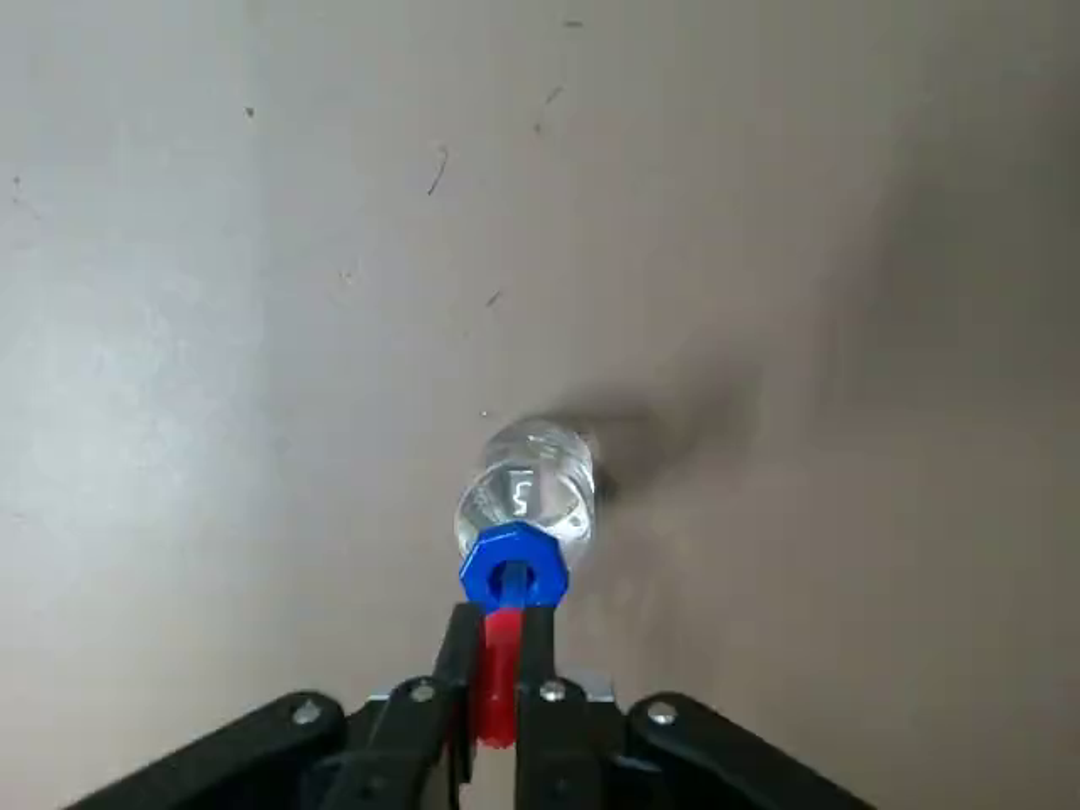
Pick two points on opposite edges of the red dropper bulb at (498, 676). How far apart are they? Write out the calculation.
Actual size ≈ 3.0 cm
Opposite edges: (494, 746), (502, 610)
Size in pixels = √((502 − 494)² + (746 − 610)²) = 136 px
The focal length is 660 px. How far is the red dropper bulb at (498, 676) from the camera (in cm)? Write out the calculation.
Depth = focal length × actual size ÷ size in pixels = 660 × 3.0 ÷ 136 = 14.6 cm
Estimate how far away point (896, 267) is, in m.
0.286
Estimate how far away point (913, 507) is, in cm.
31.5
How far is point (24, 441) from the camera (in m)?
0.328
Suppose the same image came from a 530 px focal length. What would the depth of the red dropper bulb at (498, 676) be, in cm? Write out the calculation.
Depth = focal length × actual size ÷ size in pixels = 530 × 3.0 ÷ 136 = 11.7 cm
